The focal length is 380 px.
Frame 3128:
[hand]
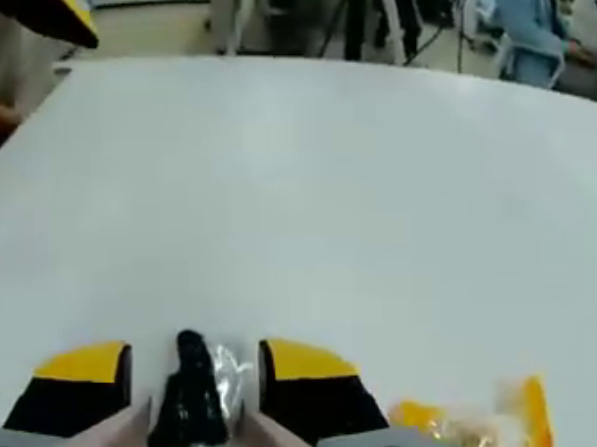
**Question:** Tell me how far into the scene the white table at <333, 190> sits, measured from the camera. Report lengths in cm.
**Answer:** Along the camera's viewing axis, the white table at <333, 190> is 23.9 cm out.

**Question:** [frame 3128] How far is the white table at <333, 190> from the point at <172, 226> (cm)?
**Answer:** The 3D distance between the white table at <333, 190> and the point at <172, 226> comes to 10.2 cm.

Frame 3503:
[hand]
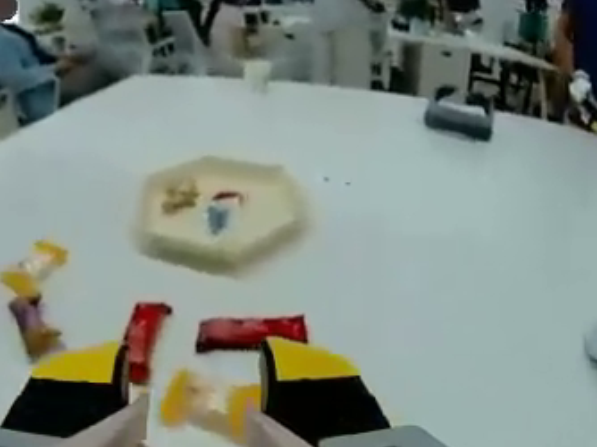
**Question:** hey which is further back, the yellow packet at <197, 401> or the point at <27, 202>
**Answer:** Out of the yellow packet at <197, 401> and the point at <27, 202>, the one further from the camera is the point at <27, 202>.

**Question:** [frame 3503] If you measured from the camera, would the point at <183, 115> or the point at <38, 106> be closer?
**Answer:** Comparing how far the point at <183, 115> and the point at <38, 106> are from the camera, the nearer is the point at <183, 115>.

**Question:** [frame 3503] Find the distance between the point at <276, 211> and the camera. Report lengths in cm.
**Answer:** Looking through the camera, the point at <276, 211> is about 47.9 cm away.

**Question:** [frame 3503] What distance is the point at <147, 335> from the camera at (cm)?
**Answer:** The range from the camera to the point at <147, 335> is 29.3 cm.

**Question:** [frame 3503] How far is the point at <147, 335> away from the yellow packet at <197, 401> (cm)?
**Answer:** The segment joining the point at <147, 335> and the yellow packet at <197, 401> has a length of 7.9 cm.

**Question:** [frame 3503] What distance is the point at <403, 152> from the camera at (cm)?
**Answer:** The point at <403, 152> sits 68.6 cm from the camera.

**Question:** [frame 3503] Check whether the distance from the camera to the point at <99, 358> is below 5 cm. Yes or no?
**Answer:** no

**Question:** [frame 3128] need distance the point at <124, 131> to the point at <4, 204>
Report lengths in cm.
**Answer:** The real-world distance between the point at <124, 131> and the point at <4, 204> is approximately 11.0 cm.

